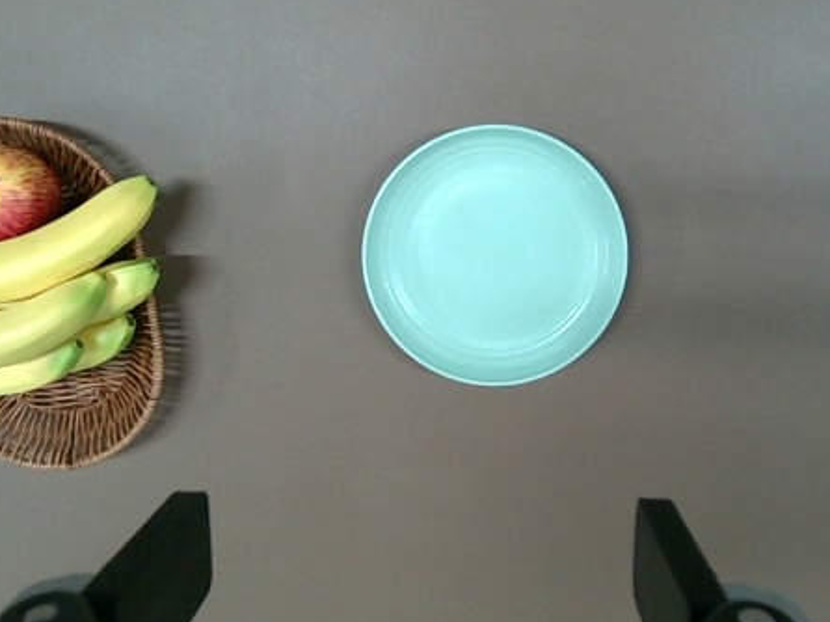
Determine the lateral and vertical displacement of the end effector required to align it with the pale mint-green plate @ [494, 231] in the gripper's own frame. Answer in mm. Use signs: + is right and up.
[29, 54]
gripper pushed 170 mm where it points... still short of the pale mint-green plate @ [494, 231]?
yep
